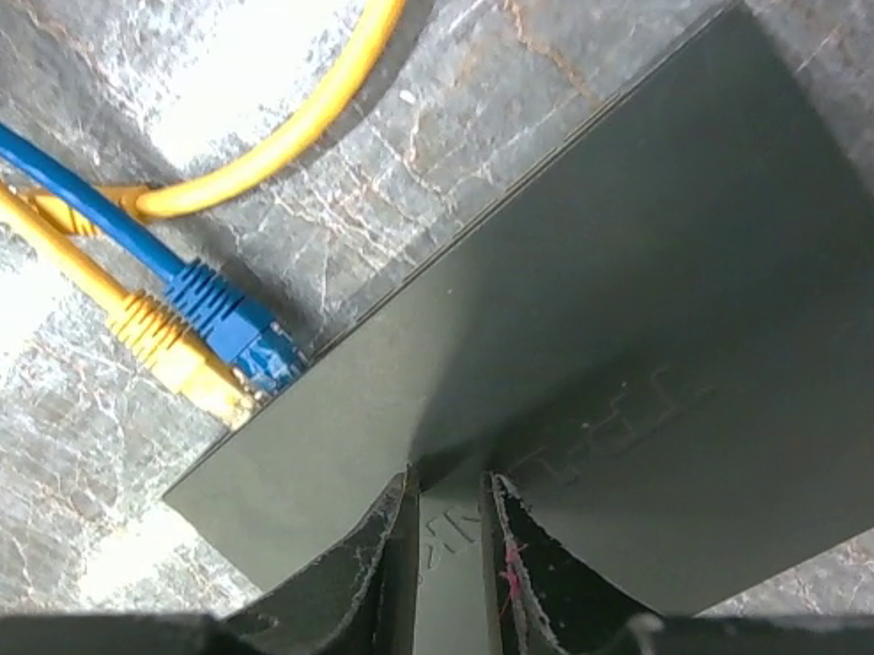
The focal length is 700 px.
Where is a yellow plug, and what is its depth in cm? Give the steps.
Position in the image: (153, 331)
Endpoints: (124, 305), (242, 422)
Size in pixels = √((242 - 124)² + (422 - 305)²) = 166 px
Physical size ≈ 3.7 cm
Distance from the camera = focal length · physical size / size in pixels = 700 · 3.7 / 166 = 15.6 cm
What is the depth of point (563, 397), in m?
0.142
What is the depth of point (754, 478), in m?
0.143
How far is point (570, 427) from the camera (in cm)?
14.5
